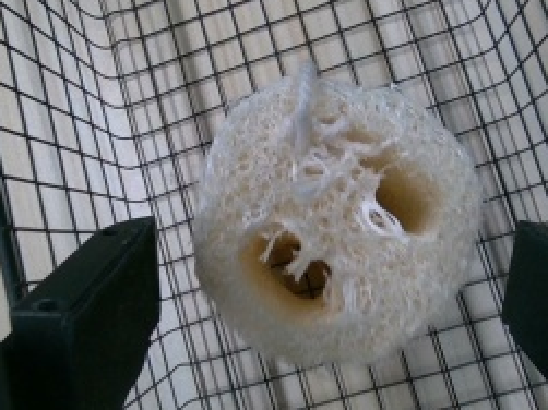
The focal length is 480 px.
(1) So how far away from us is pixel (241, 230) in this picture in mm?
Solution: 97 mm.
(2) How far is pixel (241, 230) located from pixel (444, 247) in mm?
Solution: 42 mm.
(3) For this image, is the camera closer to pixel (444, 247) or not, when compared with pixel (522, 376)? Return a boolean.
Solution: True
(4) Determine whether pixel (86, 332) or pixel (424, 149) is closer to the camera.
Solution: Pixel (86, 332).
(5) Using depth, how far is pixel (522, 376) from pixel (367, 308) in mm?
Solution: 102 mm.
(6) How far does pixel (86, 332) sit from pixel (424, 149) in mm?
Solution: 67 mm.
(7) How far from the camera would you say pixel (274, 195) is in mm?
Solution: 96 mm.
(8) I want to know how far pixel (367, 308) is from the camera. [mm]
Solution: 99 mm.
